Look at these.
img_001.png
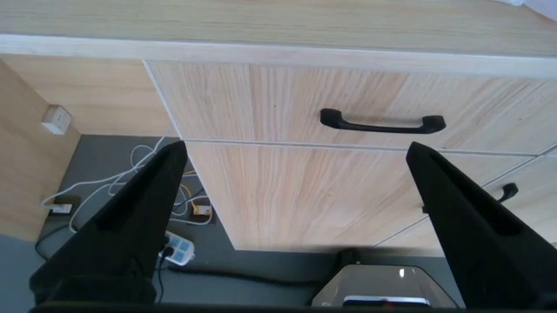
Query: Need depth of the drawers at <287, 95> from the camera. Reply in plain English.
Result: The depth is 27.1 centimetres.
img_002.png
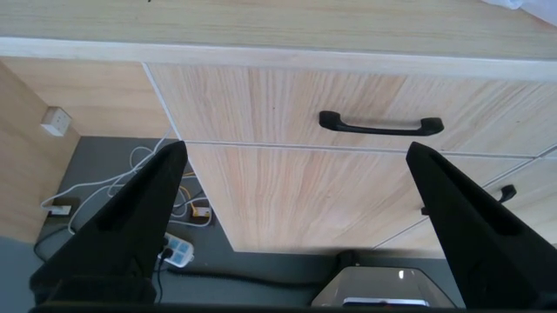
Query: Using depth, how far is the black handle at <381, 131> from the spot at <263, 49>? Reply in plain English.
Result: Somewhere around 14.4 centimetres.
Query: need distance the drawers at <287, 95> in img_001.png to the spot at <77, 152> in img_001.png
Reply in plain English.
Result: Approximately 108.6 centimetres.
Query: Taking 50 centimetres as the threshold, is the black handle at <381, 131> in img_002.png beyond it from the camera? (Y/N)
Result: N
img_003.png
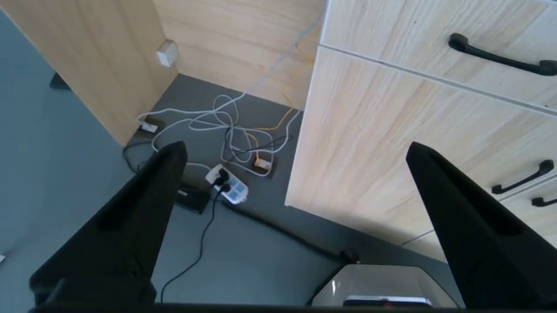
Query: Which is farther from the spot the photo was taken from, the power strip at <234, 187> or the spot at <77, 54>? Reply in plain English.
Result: The power strip at <234, 187> is farther.
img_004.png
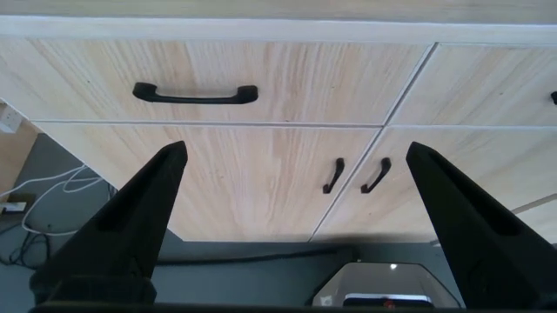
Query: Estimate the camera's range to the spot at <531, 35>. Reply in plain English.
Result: It's roughly 24.6 centimetres from the lens.
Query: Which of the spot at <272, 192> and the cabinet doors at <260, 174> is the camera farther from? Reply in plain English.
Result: The spot at <272, 192> is further.
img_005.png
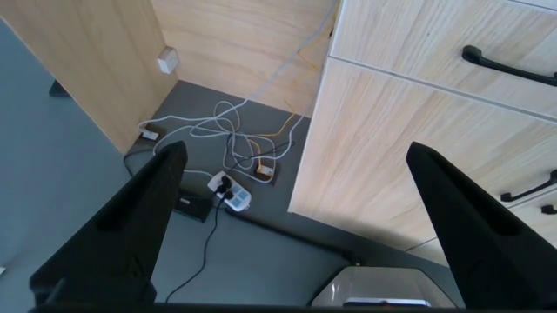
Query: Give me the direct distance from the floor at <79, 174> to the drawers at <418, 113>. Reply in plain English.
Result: Around 113.0 centimetres, point to point.
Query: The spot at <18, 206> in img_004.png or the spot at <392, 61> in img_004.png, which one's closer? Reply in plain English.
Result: It's the spot at <392, 61> in img_004.png.
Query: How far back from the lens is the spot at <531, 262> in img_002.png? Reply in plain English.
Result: Roughly 7.0 centimetres.
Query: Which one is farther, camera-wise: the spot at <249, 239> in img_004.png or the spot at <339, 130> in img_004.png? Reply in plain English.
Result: The spot at <249, 239> in img_004.png is deeper.
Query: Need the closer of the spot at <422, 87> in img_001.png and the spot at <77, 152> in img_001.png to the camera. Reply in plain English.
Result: The spot at <422, 87> in img_001.png is closest.
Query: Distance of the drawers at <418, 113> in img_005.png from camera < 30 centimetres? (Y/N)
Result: N
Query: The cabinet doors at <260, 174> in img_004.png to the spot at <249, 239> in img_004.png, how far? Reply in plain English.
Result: 49.4 centimetres
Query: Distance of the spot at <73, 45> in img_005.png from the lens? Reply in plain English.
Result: Looks like 77.5 centimetres.
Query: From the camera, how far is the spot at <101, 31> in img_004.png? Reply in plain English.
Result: Roughly 23.4 centimetres.
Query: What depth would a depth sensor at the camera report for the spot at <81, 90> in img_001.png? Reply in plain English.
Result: I'd say 89.9 centimetres.
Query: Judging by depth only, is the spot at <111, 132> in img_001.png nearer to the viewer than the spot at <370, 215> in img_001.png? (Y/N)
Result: N
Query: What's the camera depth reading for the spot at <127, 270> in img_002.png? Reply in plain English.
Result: 7.6 centimetres.
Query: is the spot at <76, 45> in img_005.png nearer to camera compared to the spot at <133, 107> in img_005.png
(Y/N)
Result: Y
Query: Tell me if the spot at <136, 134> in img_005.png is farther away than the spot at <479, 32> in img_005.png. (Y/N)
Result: Y
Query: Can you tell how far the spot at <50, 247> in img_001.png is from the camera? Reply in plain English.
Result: About 94.0 centimetres from the camera.
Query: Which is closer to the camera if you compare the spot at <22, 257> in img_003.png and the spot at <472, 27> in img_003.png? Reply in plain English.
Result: It's the spot at <472, 27> in img_003.png.
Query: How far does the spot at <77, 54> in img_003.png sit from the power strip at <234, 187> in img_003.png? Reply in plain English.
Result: About 61.1 centimetres apart.
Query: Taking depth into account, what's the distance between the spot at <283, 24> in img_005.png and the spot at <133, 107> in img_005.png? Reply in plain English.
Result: Looks like 60.9 centimetres.
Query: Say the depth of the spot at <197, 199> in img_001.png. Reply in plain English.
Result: Around 100.8 centimetres.
